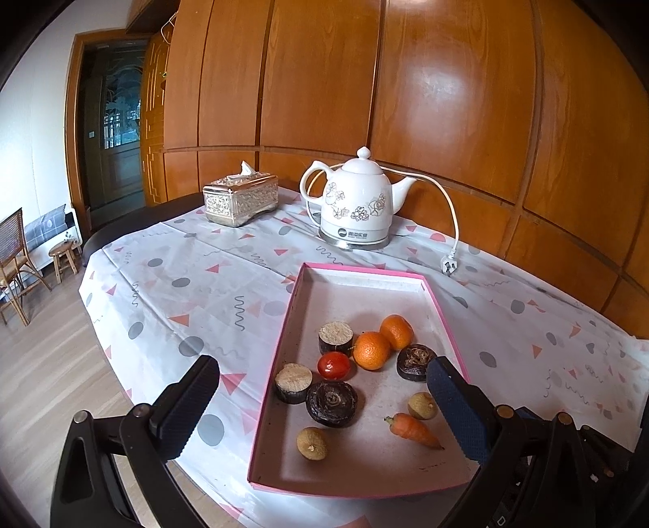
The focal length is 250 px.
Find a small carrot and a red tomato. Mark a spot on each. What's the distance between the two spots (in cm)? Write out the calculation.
Small carrot: at (404, 426), depth: about 17.3 cm
Red tomato: at (334, 365), depth: about 22.1 cm
Gap across the image: about 7.0 cm
Depth gap = 22.1 - 17.3 = 4.8 cm
Total distance = sqrt(gap across the image^2 + depth gap^2) = sqrt(7.0^2 + 4.8^2) = 8.5 cm
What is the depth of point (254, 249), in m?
0.455
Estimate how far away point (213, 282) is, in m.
0.360
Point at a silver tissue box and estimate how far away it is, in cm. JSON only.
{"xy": [237, 197], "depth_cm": 51.3}
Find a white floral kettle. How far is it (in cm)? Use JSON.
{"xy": [359, 202], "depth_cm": 43.7}
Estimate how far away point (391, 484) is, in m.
0.144
